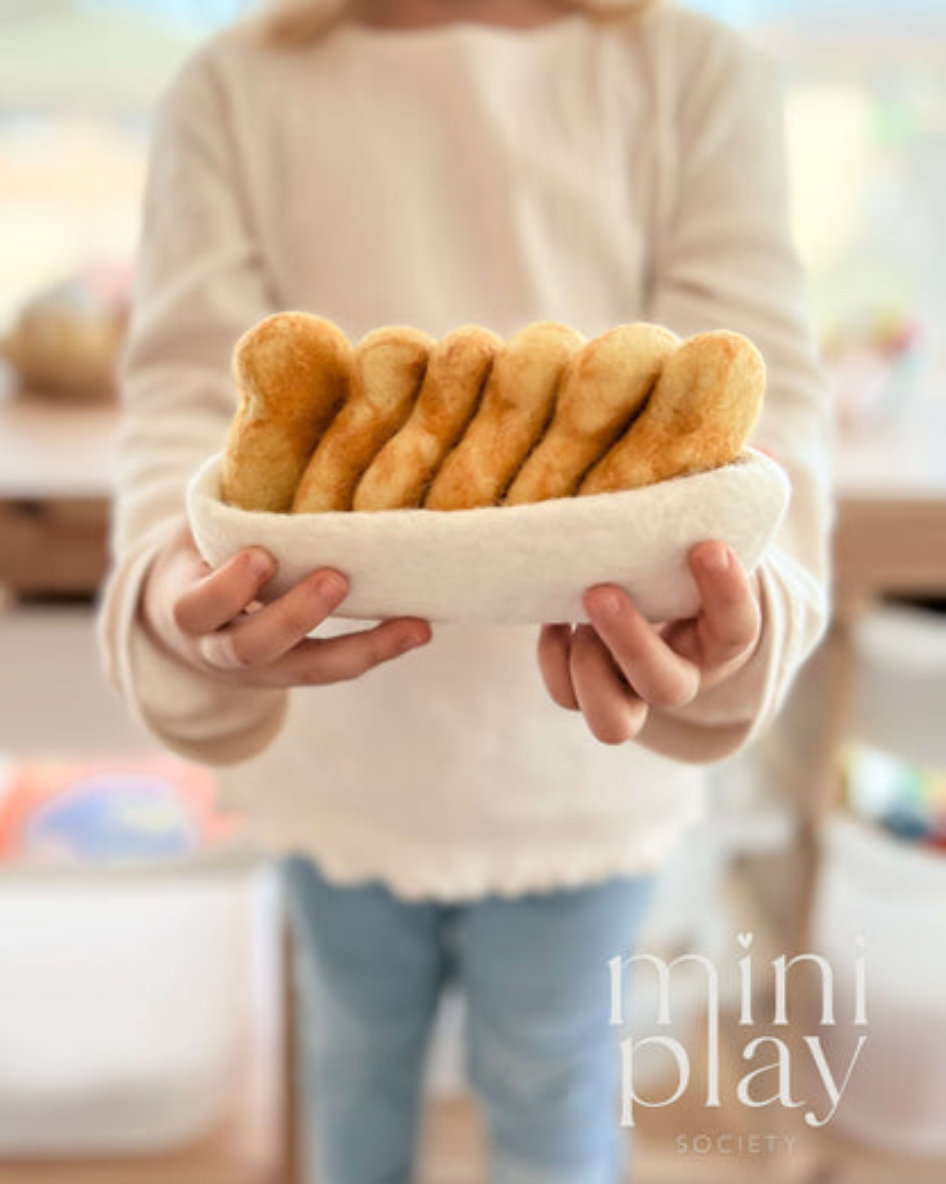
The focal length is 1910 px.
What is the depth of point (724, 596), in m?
0.57
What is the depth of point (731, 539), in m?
0.56
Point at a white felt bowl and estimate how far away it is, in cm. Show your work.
Location: (510, 546)
Endpoints: (205, 555), (774, 532)
Span in the image = √((774 − 205)² + (555 − 532)²) = 569 px
Actual span ≈ 16.7 cm
Depth = focal length × actual span ÷ span in the image = 1910 × 16.7 ÷ 569 = 56.1 cm
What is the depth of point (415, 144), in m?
0.76
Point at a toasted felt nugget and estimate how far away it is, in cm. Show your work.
Location: (283, 405)
Endpoints: (249, 507), (310, 317)
Span in the image = √((310 − 249)² + (507 − 317)²) = 200 px
Actual span ≈ 5.8 cm
Depth = focal length × actual span ÷ span in the image = 1910 × 5.8 ÷ 200 = 55.4 cm
